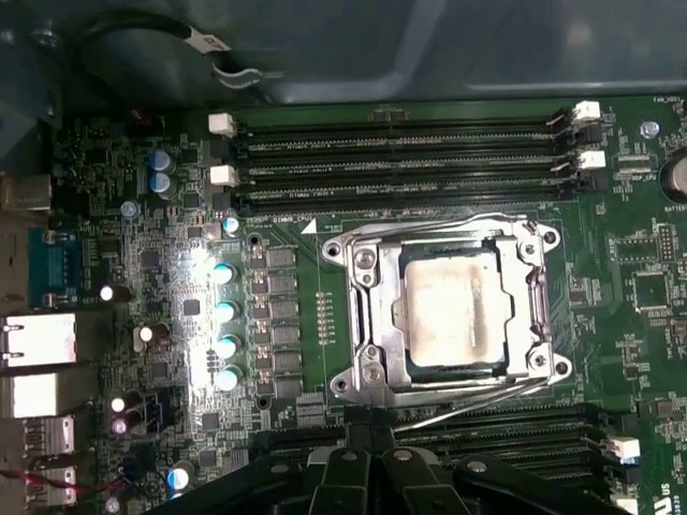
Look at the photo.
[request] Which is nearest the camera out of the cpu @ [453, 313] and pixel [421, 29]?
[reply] Pixel [421, 29], it seems.
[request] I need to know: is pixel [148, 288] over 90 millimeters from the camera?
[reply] yep
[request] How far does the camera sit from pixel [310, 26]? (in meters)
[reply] Its depth is about 0.137 meters.
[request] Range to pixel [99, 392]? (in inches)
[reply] I'd say 6.7 inches.
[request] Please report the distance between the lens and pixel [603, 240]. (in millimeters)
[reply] It's roughly 188 millimeters from the lens.
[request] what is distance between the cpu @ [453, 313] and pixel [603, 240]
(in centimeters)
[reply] My estimate is 7.9 centimeters.
